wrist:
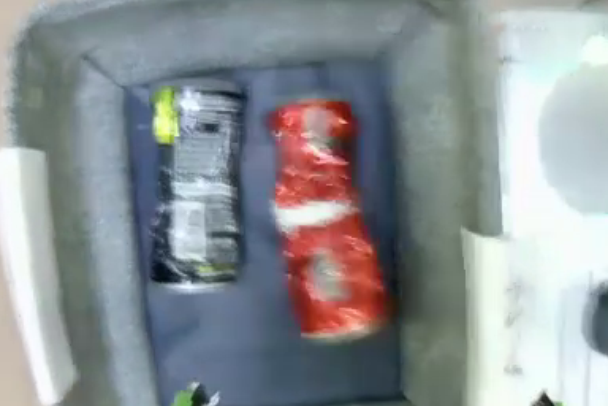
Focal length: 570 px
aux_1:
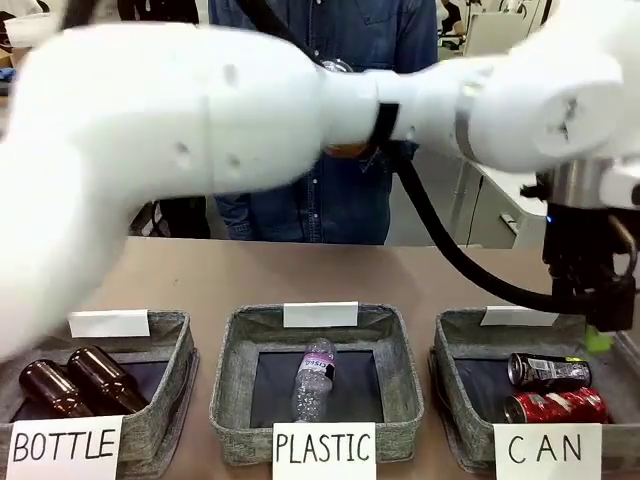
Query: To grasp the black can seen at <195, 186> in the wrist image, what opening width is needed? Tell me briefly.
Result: Somewhere near 4.2 cm.
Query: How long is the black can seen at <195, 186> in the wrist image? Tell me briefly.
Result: Best guess, 10.5 cm.
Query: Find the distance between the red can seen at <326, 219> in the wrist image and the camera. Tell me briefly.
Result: Depth: 30.1 cm.
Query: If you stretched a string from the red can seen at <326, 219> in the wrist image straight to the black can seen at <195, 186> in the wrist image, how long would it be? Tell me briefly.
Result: It comes to 7.2 cm.
